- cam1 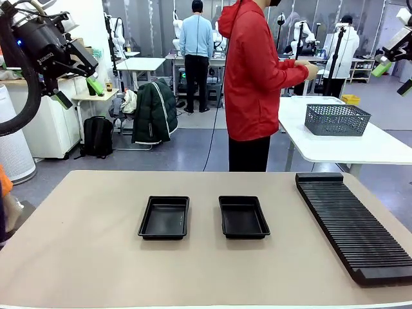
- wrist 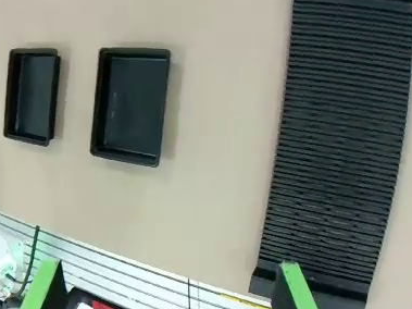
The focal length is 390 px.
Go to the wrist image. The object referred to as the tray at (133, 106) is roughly 0.191 m long.
